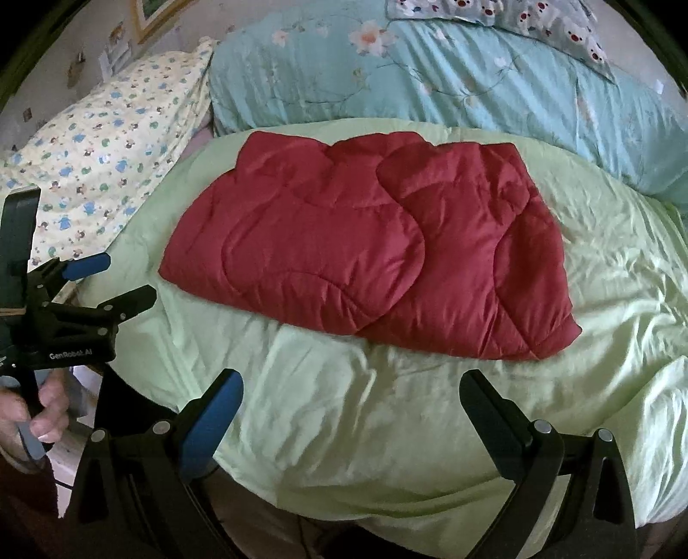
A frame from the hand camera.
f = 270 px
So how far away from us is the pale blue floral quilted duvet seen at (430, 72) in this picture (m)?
Looks like 0.433 metres.

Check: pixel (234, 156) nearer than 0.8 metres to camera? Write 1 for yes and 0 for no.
1

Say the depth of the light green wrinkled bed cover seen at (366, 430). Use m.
About 0.206 metres from the camera.

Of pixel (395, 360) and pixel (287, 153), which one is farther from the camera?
Pixel (287, 153) is the more distant one.

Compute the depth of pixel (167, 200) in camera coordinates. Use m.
Estimated at 0.557 metres.

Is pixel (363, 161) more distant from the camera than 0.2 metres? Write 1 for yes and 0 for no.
1

